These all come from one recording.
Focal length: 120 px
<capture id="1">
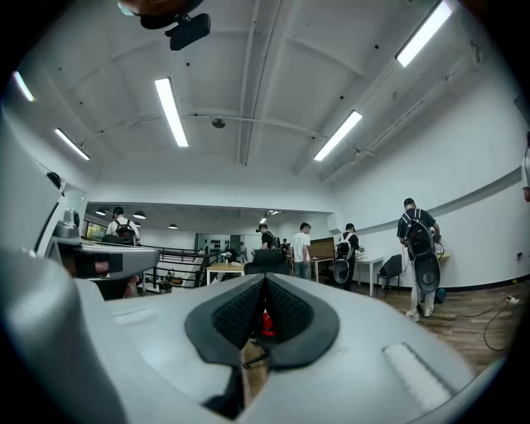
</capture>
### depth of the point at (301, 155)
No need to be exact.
10 feet

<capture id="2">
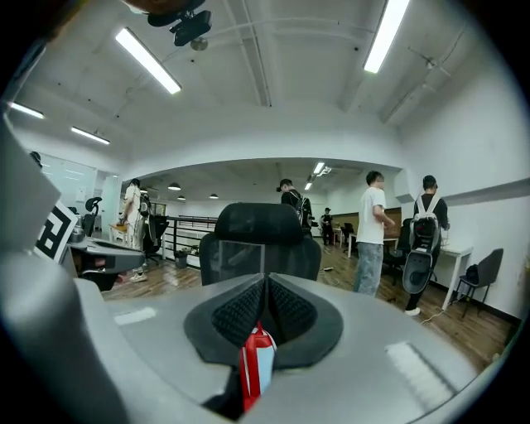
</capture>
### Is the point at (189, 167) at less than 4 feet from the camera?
no

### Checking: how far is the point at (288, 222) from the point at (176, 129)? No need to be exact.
13 feet

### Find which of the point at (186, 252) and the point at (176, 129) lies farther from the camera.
the point at (176, 129)

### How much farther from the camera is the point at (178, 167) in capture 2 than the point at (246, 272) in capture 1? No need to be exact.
4 feet

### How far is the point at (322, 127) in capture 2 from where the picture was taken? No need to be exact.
6 feet

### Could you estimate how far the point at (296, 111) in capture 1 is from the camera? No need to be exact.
6 feet

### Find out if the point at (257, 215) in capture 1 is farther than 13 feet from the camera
yes

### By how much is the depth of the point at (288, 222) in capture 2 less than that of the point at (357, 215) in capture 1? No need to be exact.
8 feet

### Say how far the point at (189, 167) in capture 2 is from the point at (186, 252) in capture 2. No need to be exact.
6 feet

